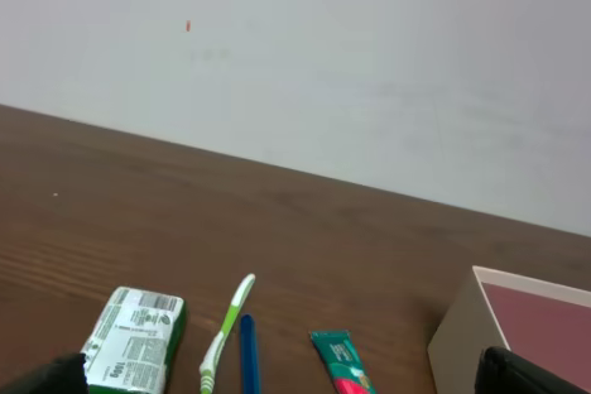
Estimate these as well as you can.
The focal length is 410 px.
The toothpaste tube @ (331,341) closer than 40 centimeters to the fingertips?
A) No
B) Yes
B) Yes
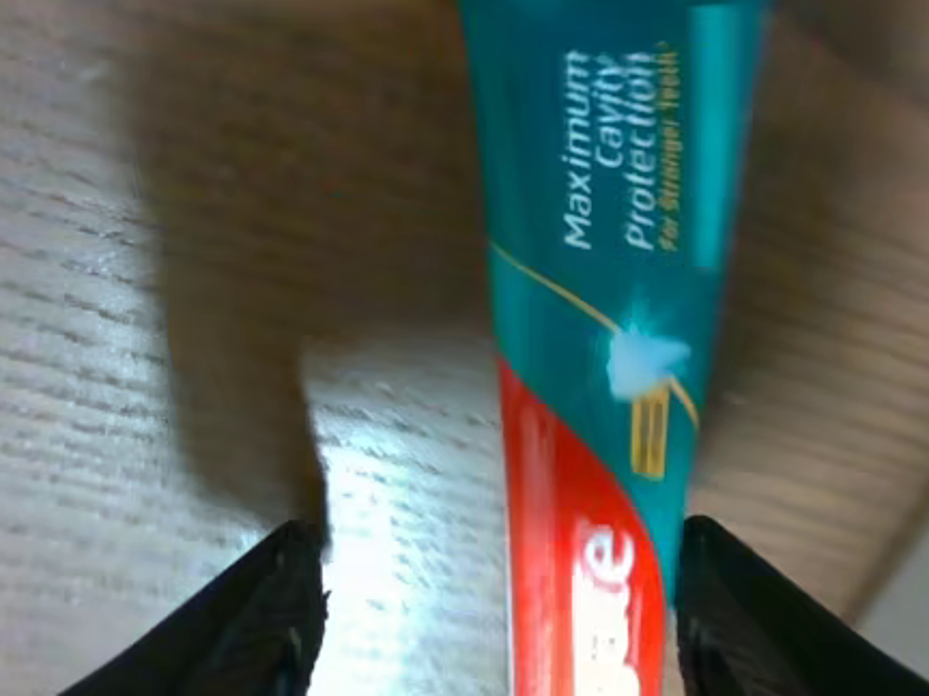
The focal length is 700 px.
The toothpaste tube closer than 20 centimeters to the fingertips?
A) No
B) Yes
B) Yes
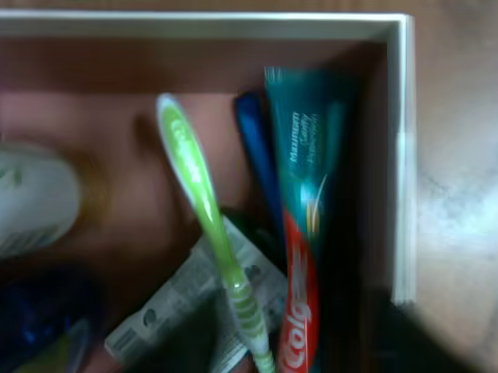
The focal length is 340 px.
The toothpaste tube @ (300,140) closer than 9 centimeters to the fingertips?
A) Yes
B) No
A) Yes
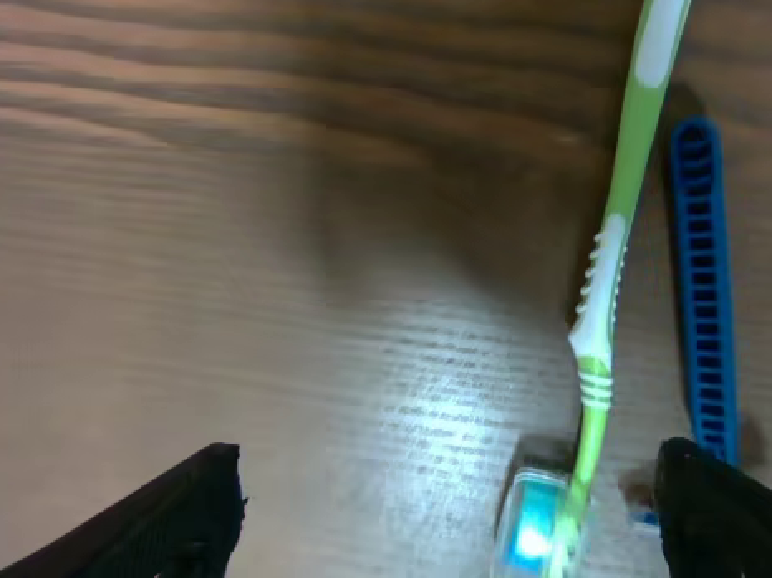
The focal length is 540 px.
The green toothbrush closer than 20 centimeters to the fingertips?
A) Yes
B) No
A) Yes
